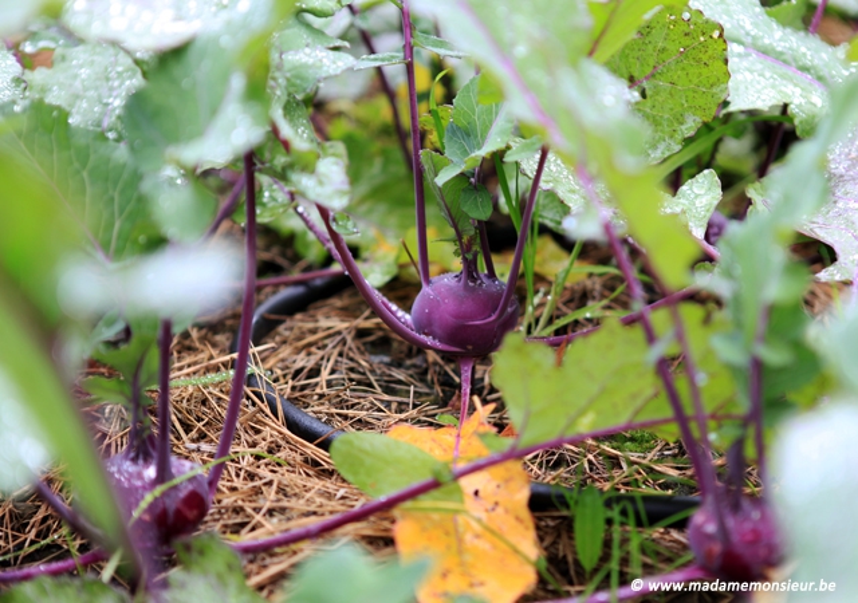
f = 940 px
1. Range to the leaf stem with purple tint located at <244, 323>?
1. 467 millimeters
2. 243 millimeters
1
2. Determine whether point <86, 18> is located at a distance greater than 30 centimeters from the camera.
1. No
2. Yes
2
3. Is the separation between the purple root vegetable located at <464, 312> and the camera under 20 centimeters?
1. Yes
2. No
2
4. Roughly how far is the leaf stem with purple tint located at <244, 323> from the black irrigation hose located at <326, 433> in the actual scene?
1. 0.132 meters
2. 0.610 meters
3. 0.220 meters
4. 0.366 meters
1
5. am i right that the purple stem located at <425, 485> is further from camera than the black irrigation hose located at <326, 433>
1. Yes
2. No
2
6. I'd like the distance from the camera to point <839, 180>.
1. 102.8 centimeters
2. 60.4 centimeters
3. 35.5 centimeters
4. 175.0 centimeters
2
